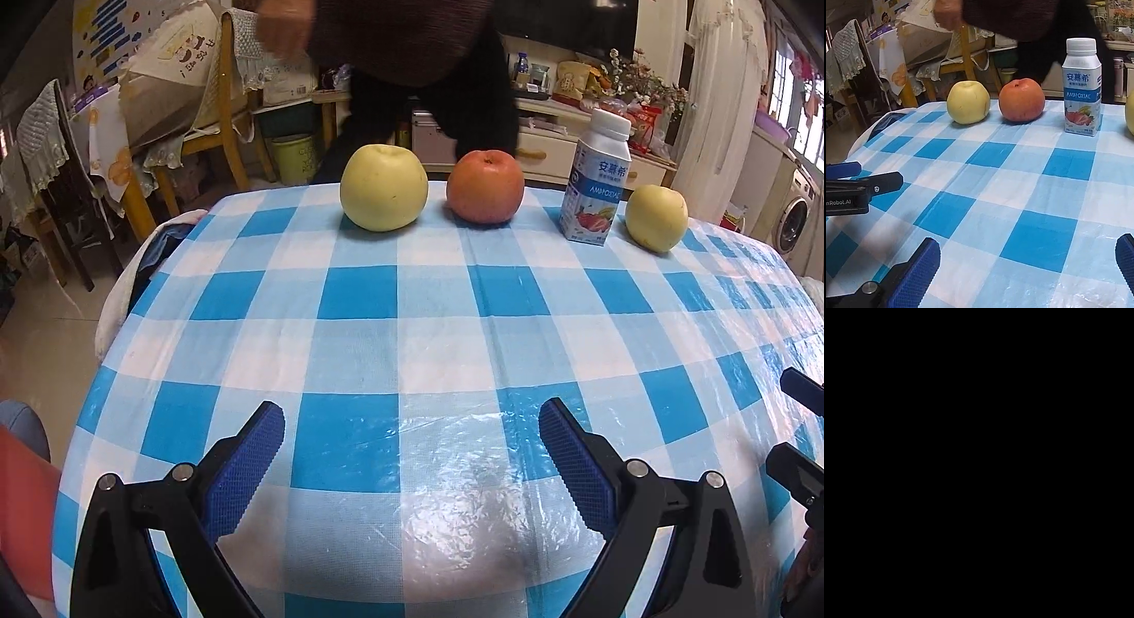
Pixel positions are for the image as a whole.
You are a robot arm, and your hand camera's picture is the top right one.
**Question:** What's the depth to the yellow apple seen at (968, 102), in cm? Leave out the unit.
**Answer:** 38.8

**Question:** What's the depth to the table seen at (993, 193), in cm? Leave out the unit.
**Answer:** 25.2

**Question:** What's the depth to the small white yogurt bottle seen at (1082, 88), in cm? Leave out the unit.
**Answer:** 26.7

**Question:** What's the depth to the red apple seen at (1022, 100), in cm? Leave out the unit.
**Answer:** 34.9

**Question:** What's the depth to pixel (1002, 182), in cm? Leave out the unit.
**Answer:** 26.3

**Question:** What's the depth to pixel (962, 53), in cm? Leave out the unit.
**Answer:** 138.5

